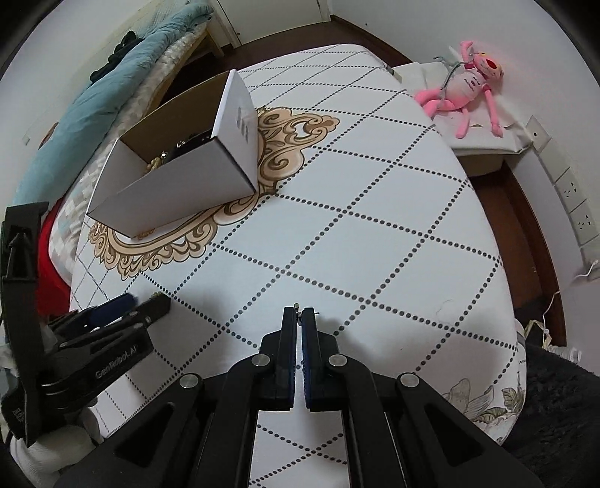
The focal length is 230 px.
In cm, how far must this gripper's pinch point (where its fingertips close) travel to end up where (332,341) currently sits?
3.7

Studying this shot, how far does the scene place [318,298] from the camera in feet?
0.498

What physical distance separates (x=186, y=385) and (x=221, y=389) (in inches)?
0.49

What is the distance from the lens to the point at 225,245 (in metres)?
0.184

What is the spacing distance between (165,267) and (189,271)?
3.3cm

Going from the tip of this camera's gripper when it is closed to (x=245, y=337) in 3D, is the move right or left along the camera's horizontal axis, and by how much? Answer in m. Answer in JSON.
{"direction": "left", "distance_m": 0.039}

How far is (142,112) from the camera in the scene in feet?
1.610

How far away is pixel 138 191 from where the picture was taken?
156 mm

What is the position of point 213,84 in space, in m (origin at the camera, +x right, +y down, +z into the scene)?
(-0.086, -0.176, 0.178)

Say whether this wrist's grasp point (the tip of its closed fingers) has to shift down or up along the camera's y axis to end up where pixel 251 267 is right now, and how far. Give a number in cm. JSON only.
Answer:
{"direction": "up", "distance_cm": 2.7}

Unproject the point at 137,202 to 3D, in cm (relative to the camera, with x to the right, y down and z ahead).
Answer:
(-14.5, -4.8, 16.9)

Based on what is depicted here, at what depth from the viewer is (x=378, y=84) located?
0.205m

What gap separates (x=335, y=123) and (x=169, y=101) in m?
0.182

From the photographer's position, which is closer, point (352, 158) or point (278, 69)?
point (352, 158)

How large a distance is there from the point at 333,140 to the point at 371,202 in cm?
7.3

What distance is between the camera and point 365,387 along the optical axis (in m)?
0.063

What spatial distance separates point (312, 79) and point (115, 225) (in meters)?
0.294

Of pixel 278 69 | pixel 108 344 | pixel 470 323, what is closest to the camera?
pixel 108 344

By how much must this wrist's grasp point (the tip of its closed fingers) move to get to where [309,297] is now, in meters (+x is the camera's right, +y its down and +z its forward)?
(0.006, -0.008, 0.024)

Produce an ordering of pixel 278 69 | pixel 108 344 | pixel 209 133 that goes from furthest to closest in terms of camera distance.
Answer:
pixel 278 69 > pixel 209 133 > pixel 108 344

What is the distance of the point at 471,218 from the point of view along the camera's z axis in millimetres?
137

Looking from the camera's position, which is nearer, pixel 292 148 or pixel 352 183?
pixel 352 183

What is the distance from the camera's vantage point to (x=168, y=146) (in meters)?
0.239

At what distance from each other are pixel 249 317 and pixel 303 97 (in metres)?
0.241

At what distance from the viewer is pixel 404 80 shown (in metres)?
0.514

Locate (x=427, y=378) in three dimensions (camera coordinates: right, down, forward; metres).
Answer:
(0.083, 0.079, 0.116)

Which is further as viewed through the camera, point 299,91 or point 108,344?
point 299,91
